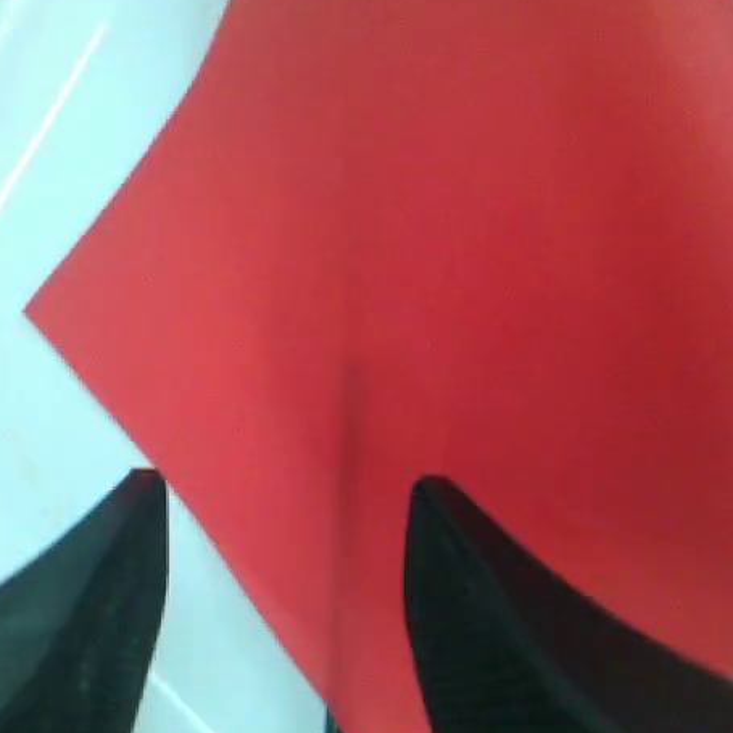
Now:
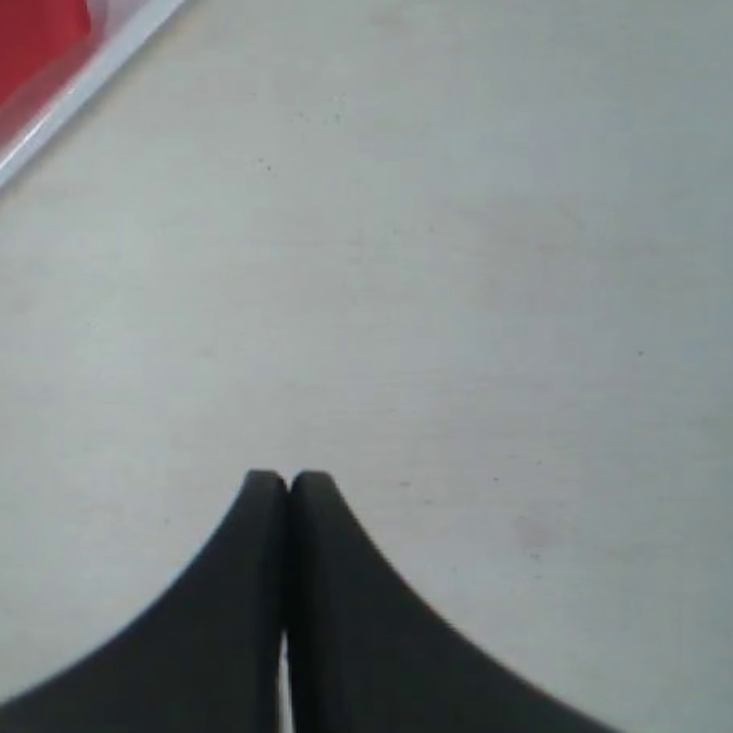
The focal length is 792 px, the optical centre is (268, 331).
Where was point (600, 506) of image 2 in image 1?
out of view
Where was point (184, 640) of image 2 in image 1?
on the gripper
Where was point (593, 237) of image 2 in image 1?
out of view
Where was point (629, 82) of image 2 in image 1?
out of view
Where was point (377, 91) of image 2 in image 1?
out of view
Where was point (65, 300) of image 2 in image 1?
out of view
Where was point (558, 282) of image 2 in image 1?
out of view
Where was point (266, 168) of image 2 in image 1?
out of view
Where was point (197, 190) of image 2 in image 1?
out of view
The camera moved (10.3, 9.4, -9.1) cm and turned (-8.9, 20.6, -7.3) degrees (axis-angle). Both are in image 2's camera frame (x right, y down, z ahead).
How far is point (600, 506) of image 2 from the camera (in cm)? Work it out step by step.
In image 1: out of view, so can't triangulate
Depth ≈ 25.8 cm
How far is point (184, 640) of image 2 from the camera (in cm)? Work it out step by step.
In image 1: it moves with the camera, so can't triangulate
Depth ≈ 7.2 cm
